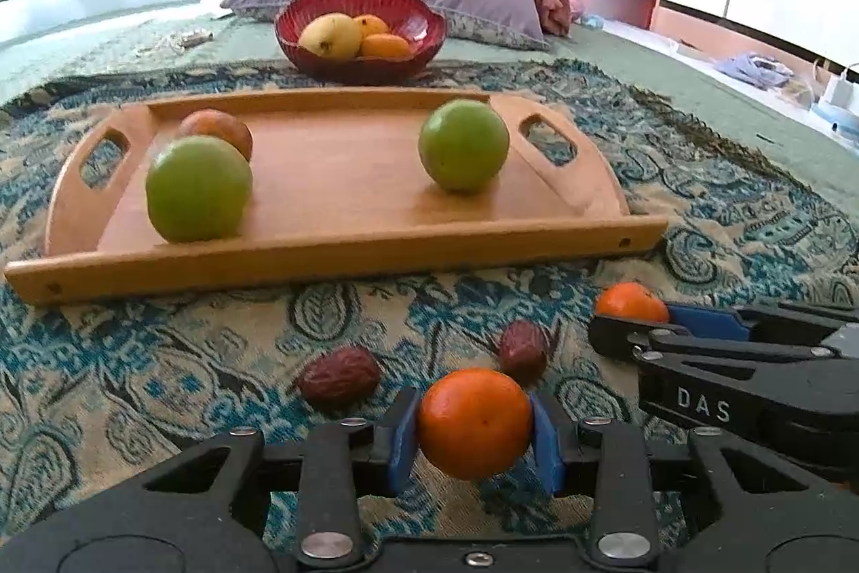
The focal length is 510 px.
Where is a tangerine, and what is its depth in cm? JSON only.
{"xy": [475, 422], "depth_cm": 12.7}
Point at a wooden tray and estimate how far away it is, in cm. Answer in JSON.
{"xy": [346, 254], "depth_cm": 23.6}
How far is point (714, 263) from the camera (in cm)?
30.3
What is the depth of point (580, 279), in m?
0.282
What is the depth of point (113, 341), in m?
0.184
